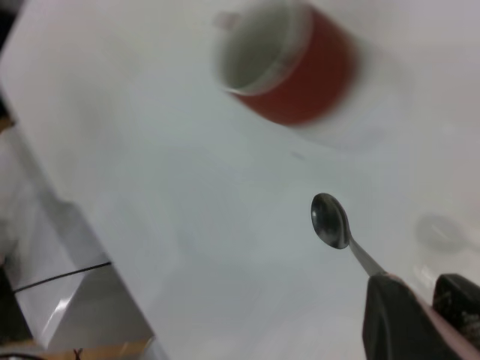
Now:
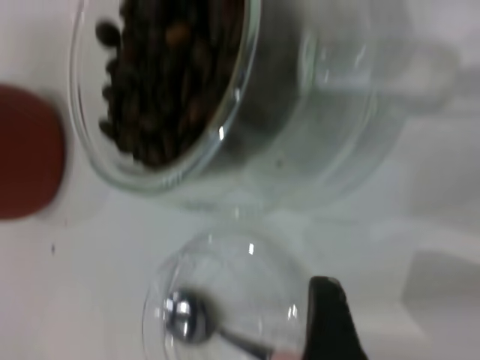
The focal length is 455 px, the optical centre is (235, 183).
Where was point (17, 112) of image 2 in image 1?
[338, 47]
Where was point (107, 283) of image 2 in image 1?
[353, 207]
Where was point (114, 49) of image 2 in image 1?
out of view
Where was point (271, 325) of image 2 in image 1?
out of view
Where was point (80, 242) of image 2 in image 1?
[333, 166]
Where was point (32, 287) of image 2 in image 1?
[260, 178]
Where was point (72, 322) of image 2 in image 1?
[299, 220]
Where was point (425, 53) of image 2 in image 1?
out of view
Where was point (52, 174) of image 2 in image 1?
[333, 104]
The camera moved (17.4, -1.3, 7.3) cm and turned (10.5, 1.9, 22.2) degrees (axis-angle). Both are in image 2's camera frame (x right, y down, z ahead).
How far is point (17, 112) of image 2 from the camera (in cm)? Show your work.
In image 1: (338, 47)
Lens distortion: small
Without the rotation = (338, 47) rotated by (-10.5, -1.9, -22.2) degrees = (278, 108)
Shift in x = 278 - 17 = 261 px
Pixels from centre = 278 - 235 = 43 px
Depth = (focal length * move right - pixels from centre * move ahead) / shift = (455 * 17.4 - 43 * 7.3) / 261 = (7917 - 313.9) / 261 = 7603.1 / 261 = 29.1 cm
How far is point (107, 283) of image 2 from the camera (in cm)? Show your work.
In image 1: (353, 207)
Lens distortion: small
Without the rotation = (353, 207) rotated by (-10.5, -1.9, -22.2) degrees = (356, 245)
Shift in x = 356 - 107 = 249 px
Pixels from centre = 356 - 235 = 121 px
Depth = (focal length * move right - pixels from centre * move ahead) / shift = (455 * 17.4 - 121 * 7.3) / 249 = (7917 - 883.3) / 249 = 7033.7 / 249 = 28.2 cm
